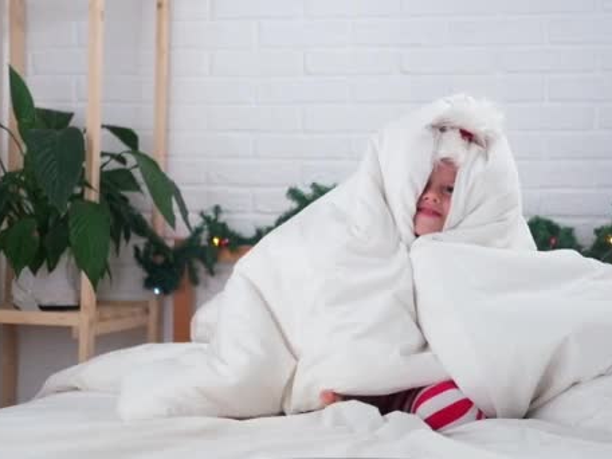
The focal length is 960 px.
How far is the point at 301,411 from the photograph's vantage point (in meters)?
1.80

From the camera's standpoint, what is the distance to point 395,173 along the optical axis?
195cm

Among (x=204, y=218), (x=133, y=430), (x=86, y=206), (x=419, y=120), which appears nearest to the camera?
(x=133, y=430)

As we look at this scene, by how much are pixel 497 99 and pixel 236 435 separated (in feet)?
5.46

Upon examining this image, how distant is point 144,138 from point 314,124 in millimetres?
552

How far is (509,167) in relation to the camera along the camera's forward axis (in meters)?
2.01

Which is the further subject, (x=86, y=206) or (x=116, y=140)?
(x=116, y=140)

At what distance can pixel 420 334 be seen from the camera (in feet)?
6.04

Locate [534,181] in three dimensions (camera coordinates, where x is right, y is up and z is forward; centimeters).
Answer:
(68, 14, 284)

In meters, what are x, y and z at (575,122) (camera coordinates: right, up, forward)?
(0.80, 0.32, 2.81)

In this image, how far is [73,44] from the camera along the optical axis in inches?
123

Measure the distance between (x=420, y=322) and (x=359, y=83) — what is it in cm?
124

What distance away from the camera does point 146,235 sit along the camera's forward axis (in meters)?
2.92

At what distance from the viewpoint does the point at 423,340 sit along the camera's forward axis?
72.6 inches

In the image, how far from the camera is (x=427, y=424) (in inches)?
66.0

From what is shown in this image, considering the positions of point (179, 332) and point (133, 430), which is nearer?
point (133, 430)

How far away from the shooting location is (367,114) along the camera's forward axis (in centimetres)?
293

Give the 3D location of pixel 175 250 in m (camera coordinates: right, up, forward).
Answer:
(-0.40, -0.06, 2.97)

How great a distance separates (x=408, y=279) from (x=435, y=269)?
7 centimetres

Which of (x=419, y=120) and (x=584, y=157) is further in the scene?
(x=584, y=157)

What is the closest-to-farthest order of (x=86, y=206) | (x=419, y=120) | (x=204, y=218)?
(x=419, y=120) → (x=86, y=206) → (x=204, y=218)

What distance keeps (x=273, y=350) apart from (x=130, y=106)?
1.52 metres

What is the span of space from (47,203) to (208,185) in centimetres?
54
